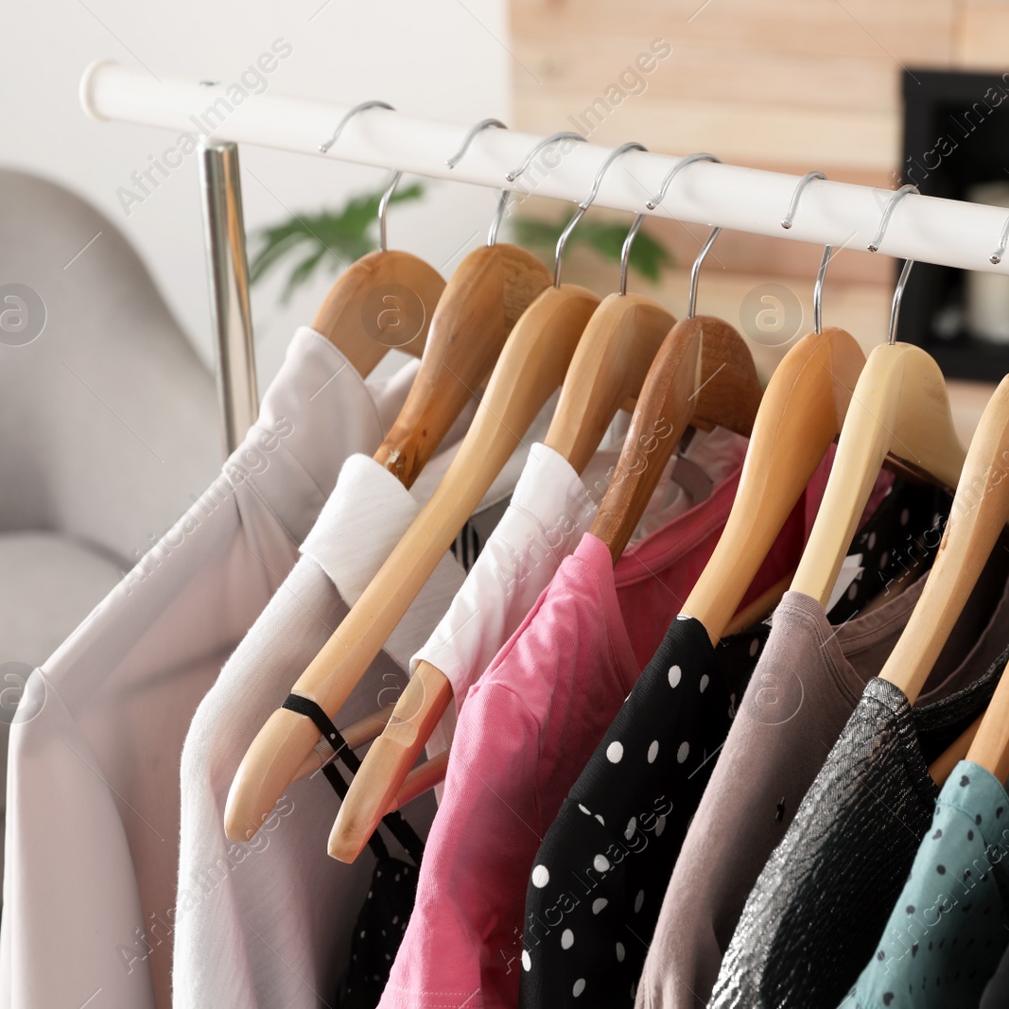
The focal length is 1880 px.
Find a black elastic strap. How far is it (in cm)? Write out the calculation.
Position in the image: (355, 767)
Endpoints: (291, 693), (416, 864)
Size in pixels = √((416 − 291)² + (864 − 693)²) = 212 px
Physical size ≈ 8.8 cm
Distance = focal length × physical size / size in pixels = 1880 × 8.8 / 212 = 78.0 cm
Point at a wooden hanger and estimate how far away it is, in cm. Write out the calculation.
Position in the image: (426, 534)
Endpoints: (232, 837), (552, 141)
Size in pixels = √((552 − 232)² + (837 − 141)²) = 766 px
Physical size ≈ 31.3 cm
Distance = focal length × physical size / size in pixels = 1880 × 31.3 / 766 = 76.8 cm
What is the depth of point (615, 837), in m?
0.686
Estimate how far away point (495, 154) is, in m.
0.781
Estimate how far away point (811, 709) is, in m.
0.694
